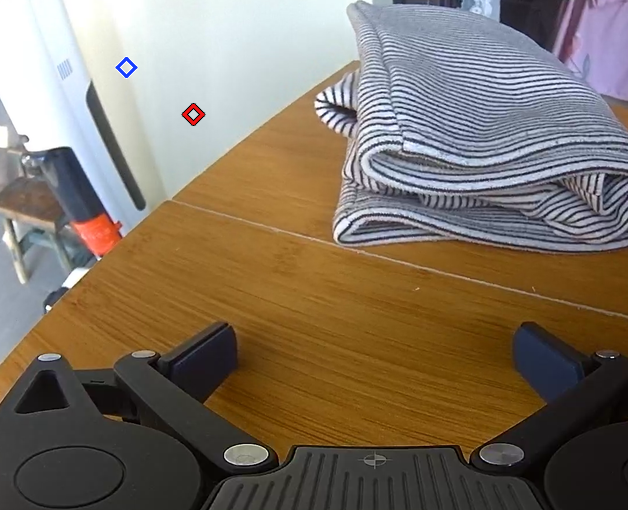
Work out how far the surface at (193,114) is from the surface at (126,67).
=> ~170 mm
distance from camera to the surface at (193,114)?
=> About 684 mm.
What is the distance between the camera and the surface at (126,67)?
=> About 677 mm.
